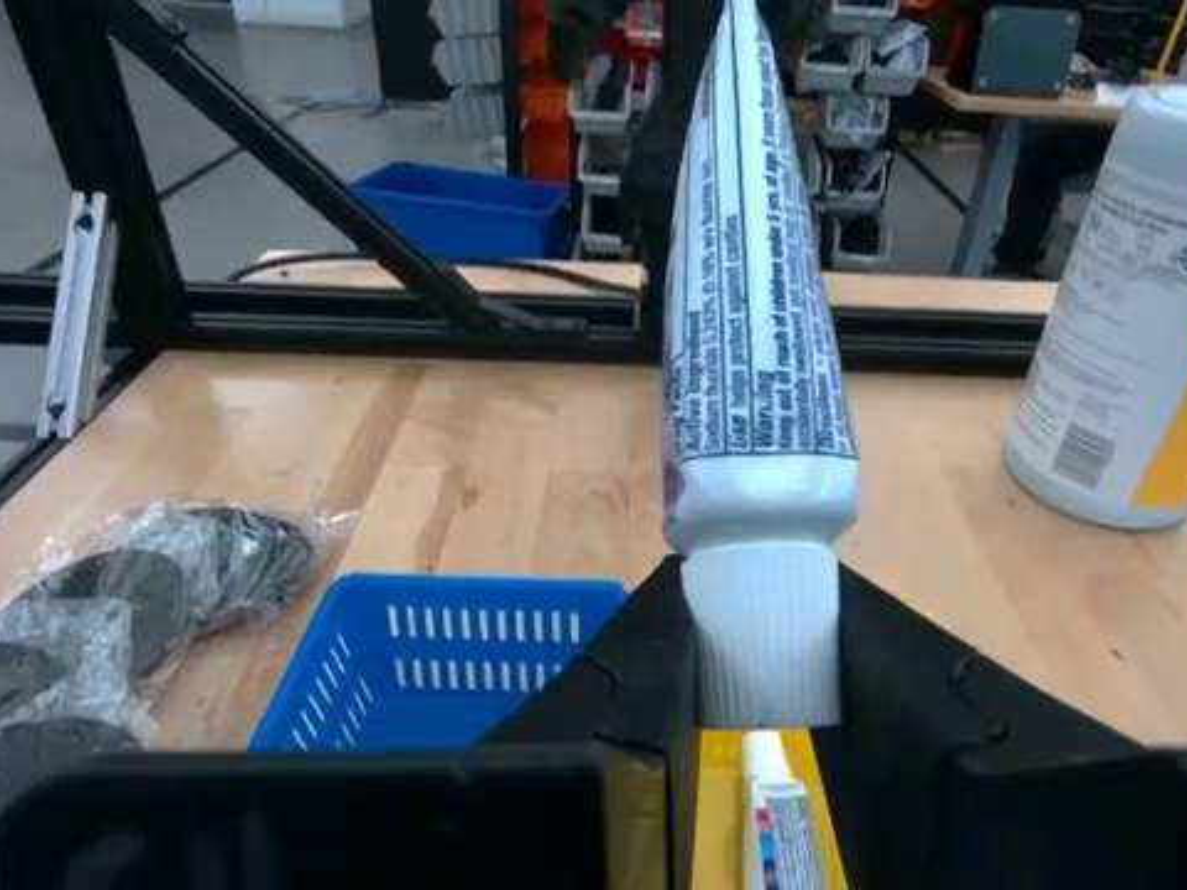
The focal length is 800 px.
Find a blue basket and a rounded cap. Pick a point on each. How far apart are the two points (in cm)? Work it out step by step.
Blue basket: at (429, 651), depth ≈ 31.6 cm
Rounded cap: at (757, 584), depth ≈ 8.4 cm
Offset across the image ≈ 12.3 cm
Depth offset = 31.6 - 8.4 = 23.2 cm
Total distance = √(offset across the image² + depth offset²) = √(12.3² + 23.2²) = 26.3 cm
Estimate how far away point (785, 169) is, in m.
0.11
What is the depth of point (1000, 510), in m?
0.45
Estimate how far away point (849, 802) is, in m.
0.08
